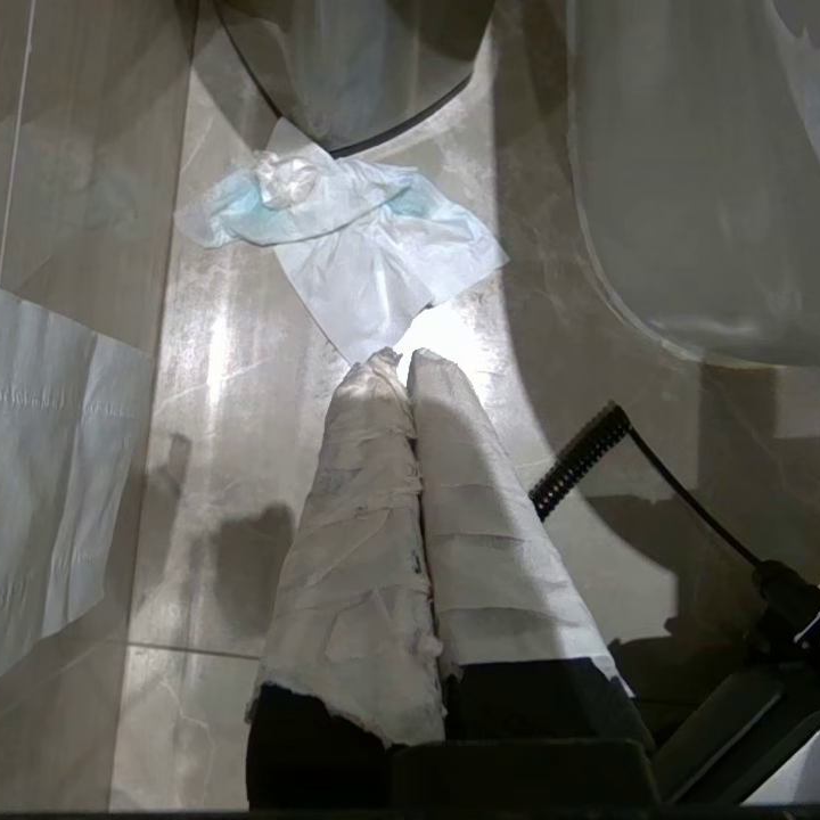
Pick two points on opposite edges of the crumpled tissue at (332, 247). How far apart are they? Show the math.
Actual size ≈ 14.0 cm
Edges: (297, 294), (396, 165)
Apparent size = sqrt((396 - 297)^2 + (294 - 165)^2) = 163 px
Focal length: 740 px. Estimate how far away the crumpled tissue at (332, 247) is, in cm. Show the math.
Distance from the camera = focal length * actual size / apparent size = 740 * 14.0 / 163 = 63.6 cm
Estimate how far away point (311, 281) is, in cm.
63.9
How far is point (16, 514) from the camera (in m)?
0.203
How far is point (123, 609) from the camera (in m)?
0.608
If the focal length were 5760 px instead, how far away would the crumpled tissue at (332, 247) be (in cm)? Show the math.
Distance from the camera = focal length * actual size / apparent size = 5760 * 14.0 / 163 = 494.7 cm
